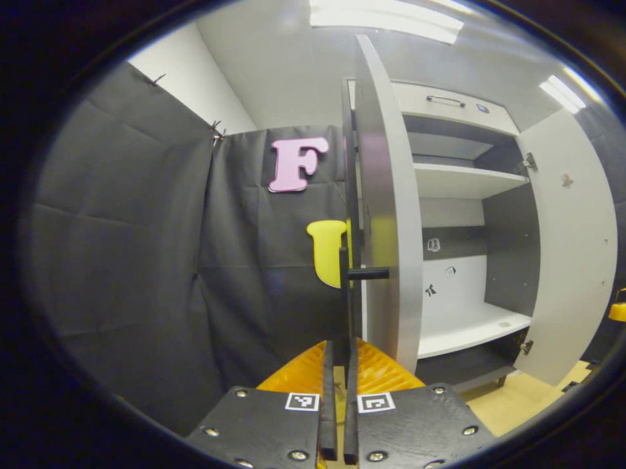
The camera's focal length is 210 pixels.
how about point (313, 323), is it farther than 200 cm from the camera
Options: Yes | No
No

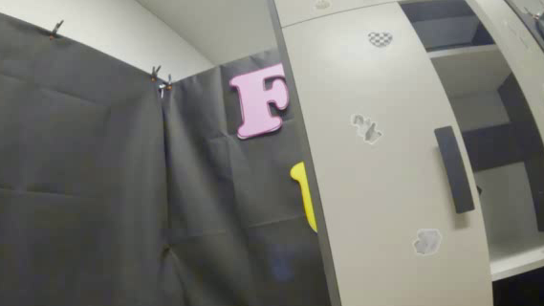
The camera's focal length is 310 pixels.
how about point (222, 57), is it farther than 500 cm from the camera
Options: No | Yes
No

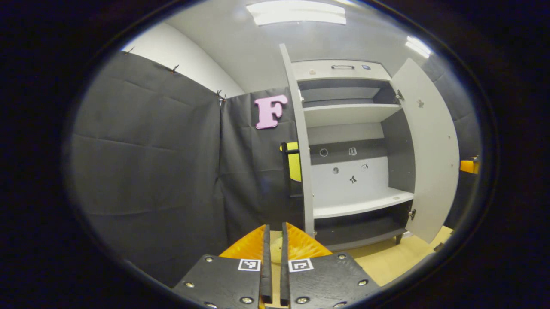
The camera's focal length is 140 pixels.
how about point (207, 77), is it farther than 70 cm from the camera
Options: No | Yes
Yes

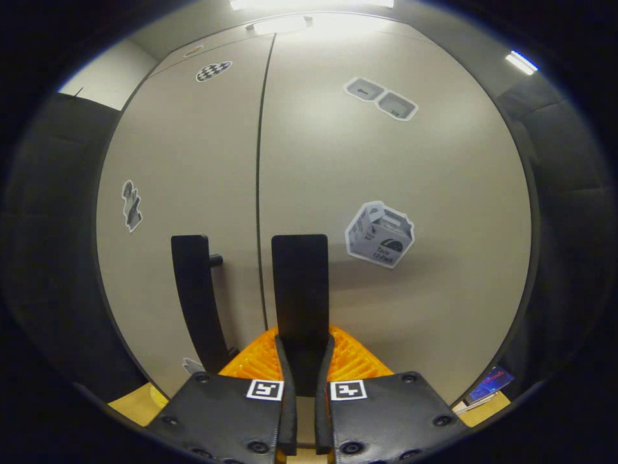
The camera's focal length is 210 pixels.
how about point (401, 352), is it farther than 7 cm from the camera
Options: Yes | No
Yes

